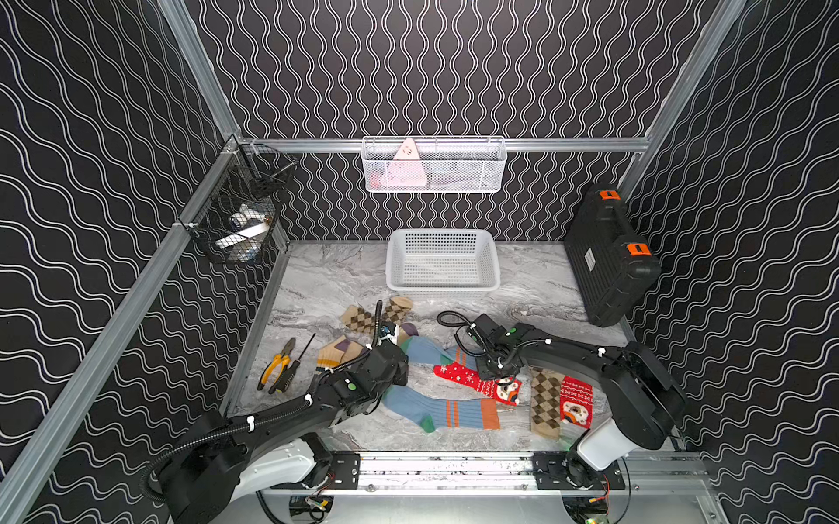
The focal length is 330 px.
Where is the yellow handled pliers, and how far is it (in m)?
(272, 373), 0.910 m
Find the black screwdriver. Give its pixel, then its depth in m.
(286, 379), 0.878 m
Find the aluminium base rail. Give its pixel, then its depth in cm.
(353, 476), 74.7 cm
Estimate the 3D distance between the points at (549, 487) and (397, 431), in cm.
37.0
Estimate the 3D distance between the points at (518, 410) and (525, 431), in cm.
5.0
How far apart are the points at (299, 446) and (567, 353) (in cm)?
53.2
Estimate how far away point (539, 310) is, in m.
1.046
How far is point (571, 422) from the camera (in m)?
0.828
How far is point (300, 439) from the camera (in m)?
0.655
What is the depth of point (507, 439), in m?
0.807
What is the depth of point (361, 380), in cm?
64.7
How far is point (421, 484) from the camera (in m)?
0.751
